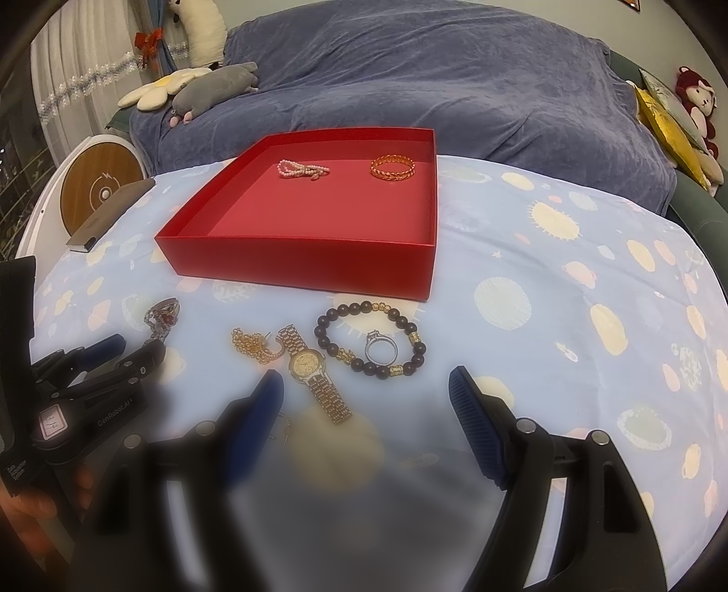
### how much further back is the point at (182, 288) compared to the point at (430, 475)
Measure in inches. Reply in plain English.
4.0 inches.

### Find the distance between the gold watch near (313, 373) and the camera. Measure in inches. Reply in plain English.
Roughly 6.4 inches from the viewpoint.

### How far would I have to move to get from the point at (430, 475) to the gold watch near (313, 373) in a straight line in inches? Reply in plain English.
3.5 inches or so.

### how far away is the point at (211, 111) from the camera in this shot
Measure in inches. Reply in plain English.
That's 32.7 inches.

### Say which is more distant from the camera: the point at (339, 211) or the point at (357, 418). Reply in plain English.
The point at (339, 211) sits farther back.

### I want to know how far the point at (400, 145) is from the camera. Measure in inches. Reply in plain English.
About 12.8 inches from the camera.

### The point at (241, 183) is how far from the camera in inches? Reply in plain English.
The depth is 12.5 inches.

